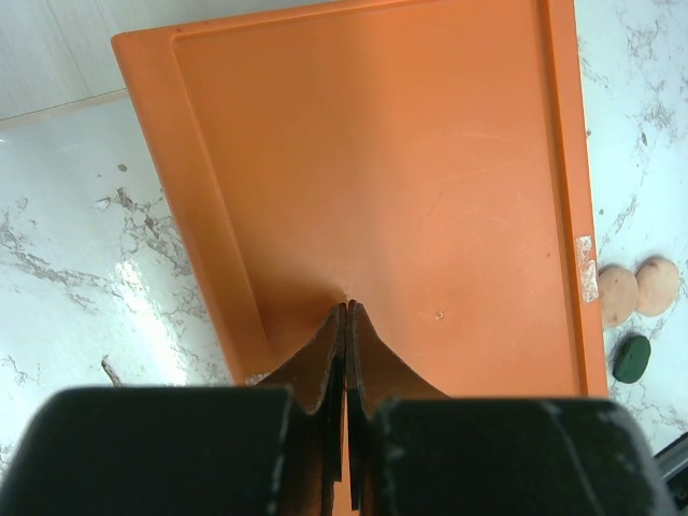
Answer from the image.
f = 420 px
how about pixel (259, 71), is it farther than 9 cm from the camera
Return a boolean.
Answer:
True
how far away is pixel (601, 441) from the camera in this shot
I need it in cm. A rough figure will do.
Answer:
3
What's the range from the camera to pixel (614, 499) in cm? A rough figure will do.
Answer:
3
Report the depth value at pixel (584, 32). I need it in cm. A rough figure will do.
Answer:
34
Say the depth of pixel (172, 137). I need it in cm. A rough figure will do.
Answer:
12
